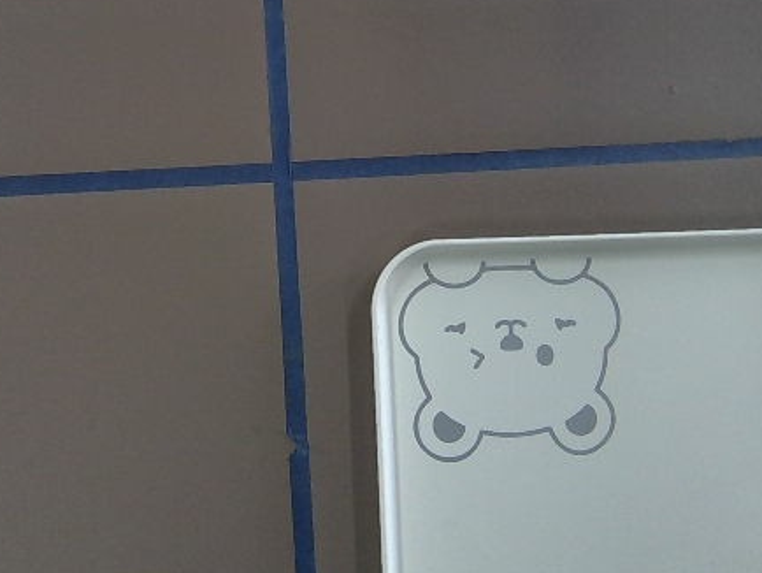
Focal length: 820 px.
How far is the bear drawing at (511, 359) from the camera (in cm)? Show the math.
Physical span ~ 9.8 cm
Endpoints: (414, 363), (605, 357)
Span in the image = sqrt((605 - 414)**2 + (363 - 357)**2) = 191 px
Depth = focal length * physical span / span in the image = 820 * 9.8 / 191 = 42.1 cm
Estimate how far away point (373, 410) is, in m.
0.407
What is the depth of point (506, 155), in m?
0.420
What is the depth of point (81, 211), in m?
0.406
